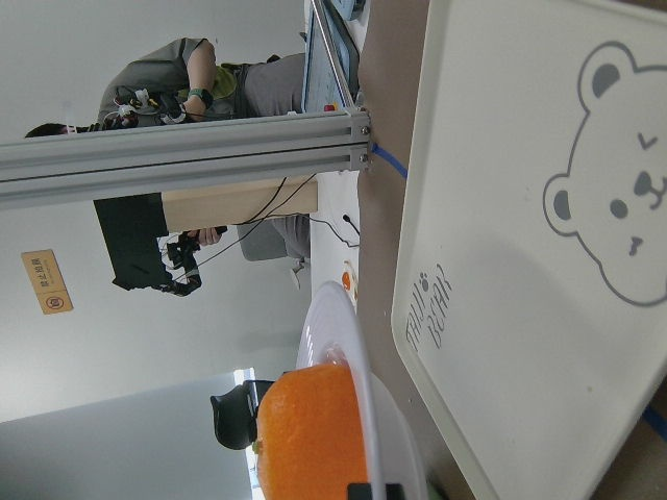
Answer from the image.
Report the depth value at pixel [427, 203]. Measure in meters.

approx. 0.425 m

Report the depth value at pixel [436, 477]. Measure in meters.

approx. 0.490 m

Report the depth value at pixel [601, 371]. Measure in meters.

approx. 0.256 m

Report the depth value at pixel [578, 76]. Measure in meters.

approx. 0.247 m

